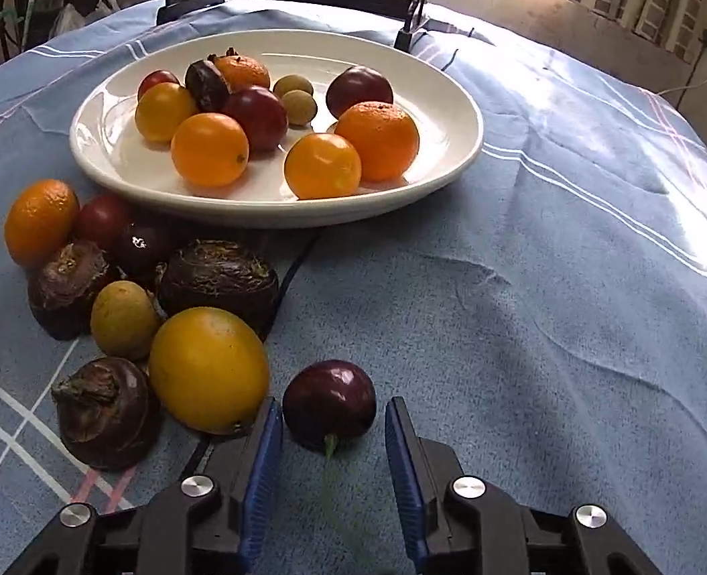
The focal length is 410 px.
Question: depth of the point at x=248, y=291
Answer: 14.2 centimeters.

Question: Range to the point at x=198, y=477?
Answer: 7.6 centimeters.

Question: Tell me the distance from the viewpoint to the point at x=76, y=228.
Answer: 15.4 centimeters.

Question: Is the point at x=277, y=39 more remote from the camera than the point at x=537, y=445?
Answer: Yes.

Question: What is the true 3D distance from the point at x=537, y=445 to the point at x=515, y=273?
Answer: 9.1 centimeters.

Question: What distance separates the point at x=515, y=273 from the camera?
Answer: 19.5 centimeters.

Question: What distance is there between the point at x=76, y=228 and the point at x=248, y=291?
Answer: 9.2 centimeters.

